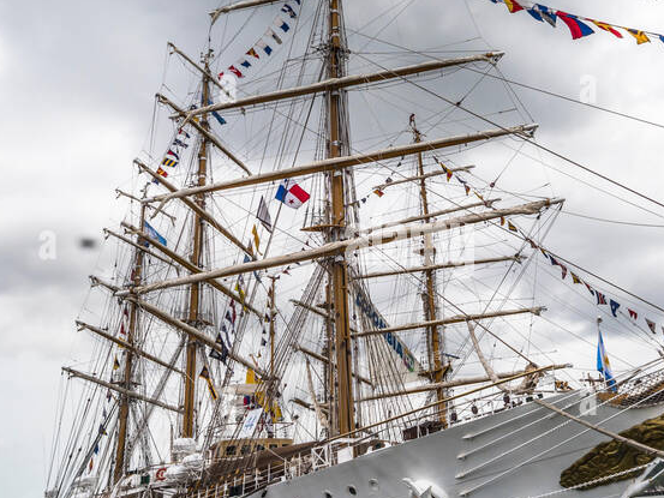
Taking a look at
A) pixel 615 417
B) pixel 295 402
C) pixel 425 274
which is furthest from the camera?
pixel 425 274

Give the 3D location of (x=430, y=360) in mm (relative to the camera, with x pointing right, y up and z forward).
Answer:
(5029, -5636, 32657)

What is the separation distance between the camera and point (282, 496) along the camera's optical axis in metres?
17.3

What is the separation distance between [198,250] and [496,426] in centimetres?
2755

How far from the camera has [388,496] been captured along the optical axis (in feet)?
46.5

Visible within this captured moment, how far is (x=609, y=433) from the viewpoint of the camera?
30.7 ft

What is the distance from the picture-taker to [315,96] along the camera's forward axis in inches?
924

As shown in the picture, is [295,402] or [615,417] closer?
[615,417]

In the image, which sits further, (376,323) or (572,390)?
(376,323)

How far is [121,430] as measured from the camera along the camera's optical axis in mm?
38570

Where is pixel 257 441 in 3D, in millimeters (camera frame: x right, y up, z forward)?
(-2670, -7344, 25364)

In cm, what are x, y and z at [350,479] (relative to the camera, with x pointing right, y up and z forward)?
(48, -531, 1503)

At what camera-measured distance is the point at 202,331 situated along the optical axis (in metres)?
36.2

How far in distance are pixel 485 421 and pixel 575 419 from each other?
243cm

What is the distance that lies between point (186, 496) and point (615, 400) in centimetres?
1816

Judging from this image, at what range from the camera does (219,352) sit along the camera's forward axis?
3354 cm

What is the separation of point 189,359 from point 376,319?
1090cm

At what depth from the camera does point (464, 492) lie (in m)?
13.0

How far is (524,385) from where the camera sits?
13017 millimetres

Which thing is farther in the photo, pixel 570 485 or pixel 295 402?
pixel 295 402

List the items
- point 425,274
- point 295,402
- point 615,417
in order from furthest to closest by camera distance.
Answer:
point 425,274 → point 295,402 → point 615,417

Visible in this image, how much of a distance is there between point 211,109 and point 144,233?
38.4 ft

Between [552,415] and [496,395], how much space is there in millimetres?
1281
